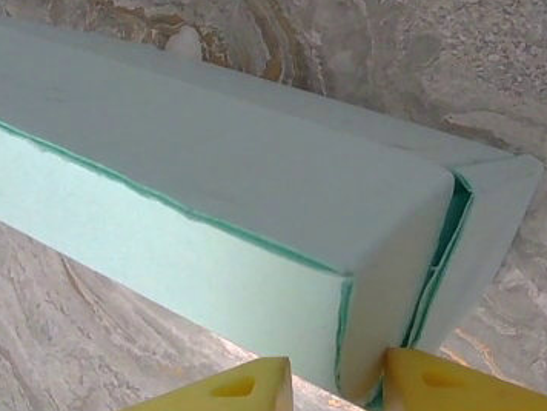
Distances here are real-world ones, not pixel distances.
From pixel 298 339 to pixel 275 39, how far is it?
0.152 m

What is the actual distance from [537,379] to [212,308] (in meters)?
0.127

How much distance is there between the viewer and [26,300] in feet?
0.949

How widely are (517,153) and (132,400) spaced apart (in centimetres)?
18.3

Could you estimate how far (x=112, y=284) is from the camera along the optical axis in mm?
264

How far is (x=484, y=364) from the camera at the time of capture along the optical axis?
19.0cm

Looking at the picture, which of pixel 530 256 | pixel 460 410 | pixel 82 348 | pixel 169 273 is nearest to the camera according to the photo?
pixel 460 410

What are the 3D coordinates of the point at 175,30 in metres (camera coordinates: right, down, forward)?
(-0.039, -0.071, 0.242)

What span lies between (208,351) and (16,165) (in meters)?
0.143

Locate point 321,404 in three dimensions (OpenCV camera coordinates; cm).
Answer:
(1.8, 7.0, 21.9)

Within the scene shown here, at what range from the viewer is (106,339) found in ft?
0.875

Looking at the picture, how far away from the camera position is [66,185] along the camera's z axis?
0.358 ft

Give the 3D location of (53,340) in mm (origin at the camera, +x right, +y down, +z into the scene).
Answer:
(-97, 59, 282)

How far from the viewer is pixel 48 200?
0.115m

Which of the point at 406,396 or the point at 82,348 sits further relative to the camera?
the point at 82,348

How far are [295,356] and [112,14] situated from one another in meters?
0.207

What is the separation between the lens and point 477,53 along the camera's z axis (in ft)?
0.606

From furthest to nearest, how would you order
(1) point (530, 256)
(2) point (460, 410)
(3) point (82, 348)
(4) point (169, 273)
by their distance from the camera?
1. (3) point (82, 348)
2. (1) point (530, 256)
3. (4) point (169, 273)
4. (2) point (460, 410)

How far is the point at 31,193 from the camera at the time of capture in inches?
4.59

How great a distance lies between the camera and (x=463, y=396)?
0.247 ft

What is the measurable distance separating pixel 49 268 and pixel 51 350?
0.036 metres

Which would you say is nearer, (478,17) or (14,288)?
(478,17)

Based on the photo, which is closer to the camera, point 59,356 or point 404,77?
point 404,77
